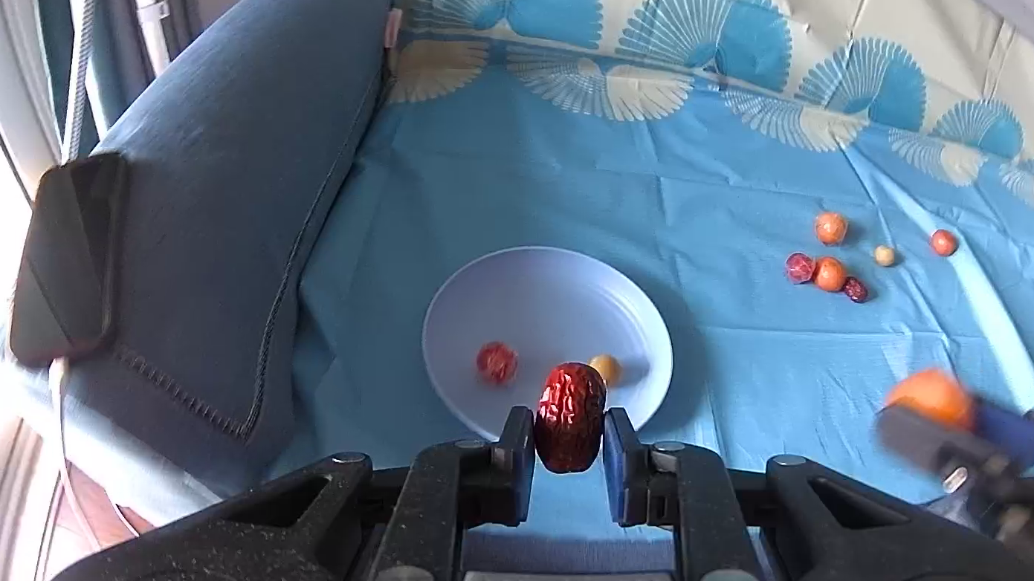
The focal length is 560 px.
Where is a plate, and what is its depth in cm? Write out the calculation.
Position in the image: (556, 304)
Endpoints: (422, 347), (668, 333)
Size in pixels = sqrt((668 - 422)^2 + (347 - 333)^2) = 246 px
Real size: about 19.5 cm
Distance = focal length * real size / size in pixels = 560 * 19.5 / 246 = 44.4 cm
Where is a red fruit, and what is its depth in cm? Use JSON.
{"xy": [569, 419], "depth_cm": 13.7}
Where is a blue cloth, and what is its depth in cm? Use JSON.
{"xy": [593, 180], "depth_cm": 60.0}
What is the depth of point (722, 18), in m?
0.695
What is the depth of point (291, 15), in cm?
46.9
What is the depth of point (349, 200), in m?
0.518
